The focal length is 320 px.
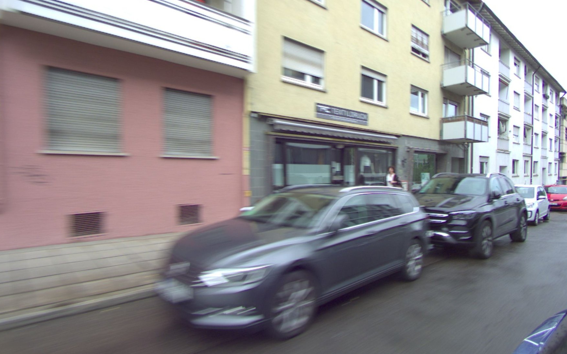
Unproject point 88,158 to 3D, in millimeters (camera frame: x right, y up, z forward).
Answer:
(-3826, 361, 6230)

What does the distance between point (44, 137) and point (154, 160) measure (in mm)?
2031

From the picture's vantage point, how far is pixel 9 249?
538 centimetres

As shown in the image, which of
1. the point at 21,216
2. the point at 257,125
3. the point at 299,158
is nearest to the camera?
the point at 21,216

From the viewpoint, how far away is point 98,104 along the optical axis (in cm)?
640

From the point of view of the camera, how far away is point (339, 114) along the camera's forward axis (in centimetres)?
1135

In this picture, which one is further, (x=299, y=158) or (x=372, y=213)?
(x=299, y=158)

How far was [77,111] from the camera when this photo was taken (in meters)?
6.19

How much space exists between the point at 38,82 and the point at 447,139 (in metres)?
18.0

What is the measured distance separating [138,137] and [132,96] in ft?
2.76

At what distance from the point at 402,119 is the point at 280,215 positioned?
11.0 meters

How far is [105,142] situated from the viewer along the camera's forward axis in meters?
6.48

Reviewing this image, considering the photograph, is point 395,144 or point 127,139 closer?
point 127,139

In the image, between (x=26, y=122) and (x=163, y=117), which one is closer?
(x=26, y=122)

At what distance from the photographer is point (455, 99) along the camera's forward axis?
18657 mm

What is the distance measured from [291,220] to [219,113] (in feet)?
13.1

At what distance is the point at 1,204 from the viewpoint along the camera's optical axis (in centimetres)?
535

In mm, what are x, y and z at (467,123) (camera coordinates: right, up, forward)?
(9078, 2558, 16244)

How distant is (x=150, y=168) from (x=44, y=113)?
2.12 m

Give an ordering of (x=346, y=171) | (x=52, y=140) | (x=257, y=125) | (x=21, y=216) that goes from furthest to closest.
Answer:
(x=346, y=171) → (x=257, y=125) → (x=52, y=140) → (x=21, y=216)

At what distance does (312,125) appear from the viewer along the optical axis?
10.1 meters

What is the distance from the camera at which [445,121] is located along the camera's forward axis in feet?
55.6

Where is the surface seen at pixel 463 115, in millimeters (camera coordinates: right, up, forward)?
(8966, 2939, 16383)
